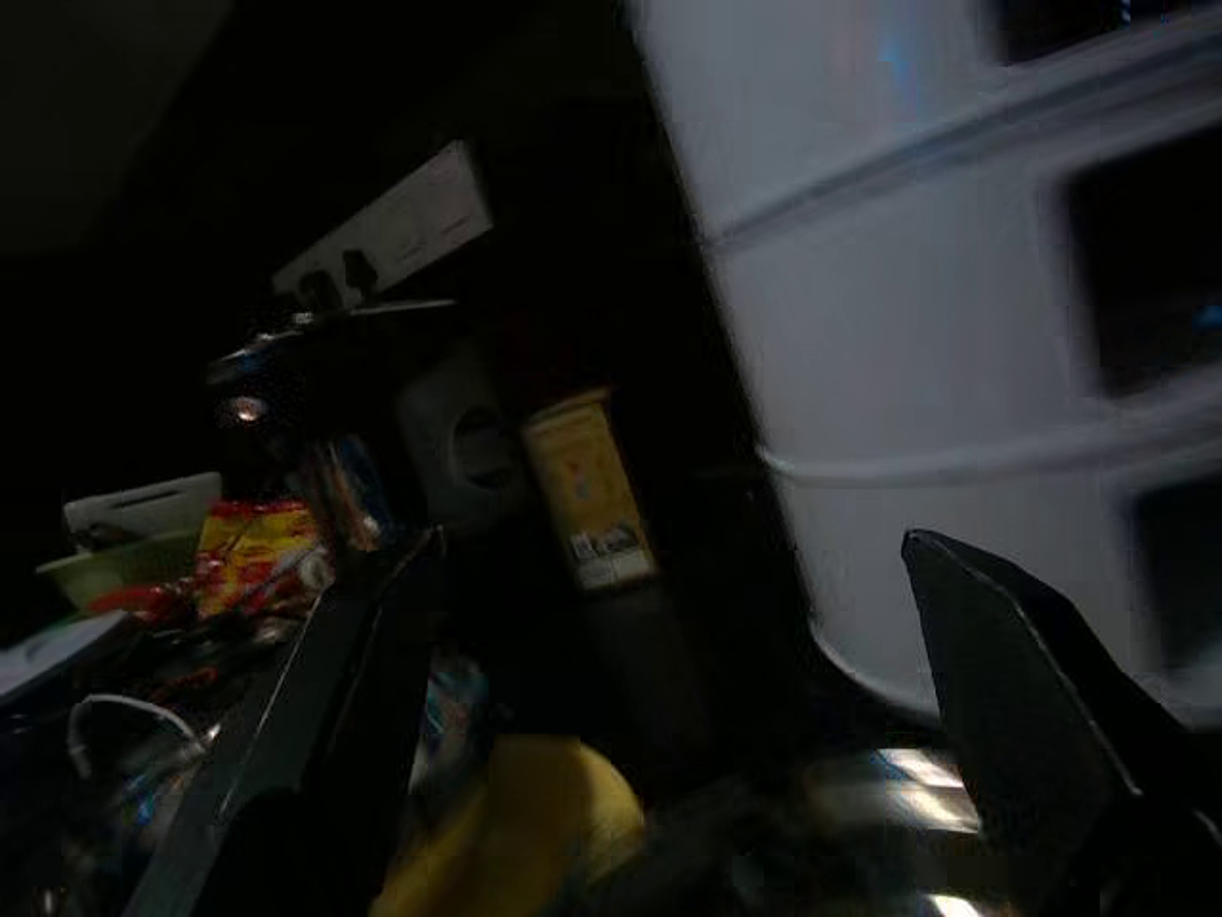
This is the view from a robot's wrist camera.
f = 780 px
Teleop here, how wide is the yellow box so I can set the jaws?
~6.8 cm.
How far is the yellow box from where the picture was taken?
~60.4 cm.
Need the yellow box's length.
~15.0 cm.
